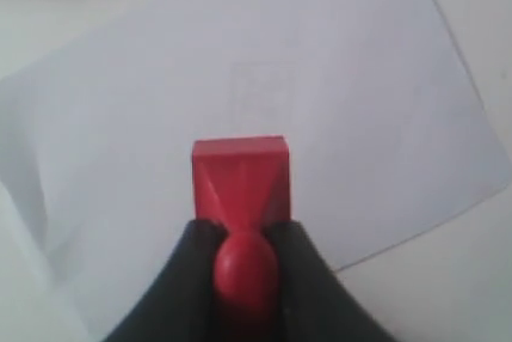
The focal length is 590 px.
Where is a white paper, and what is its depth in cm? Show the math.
Pixel: (314, 40)
Opposite edges: (40, 248), (446, 30)
Span in pixels = √((446 - 40)² + (248 - 30)²) = 461 px
True span ≈ 15.0 cm
Distance from the camera = focal length · true span / span in pixels = 590 · 15.0 / 461 = 19.2 cm
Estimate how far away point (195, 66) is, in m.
0.193
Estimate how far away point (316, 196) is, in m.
0.194
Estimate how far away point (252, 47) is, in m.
0.192
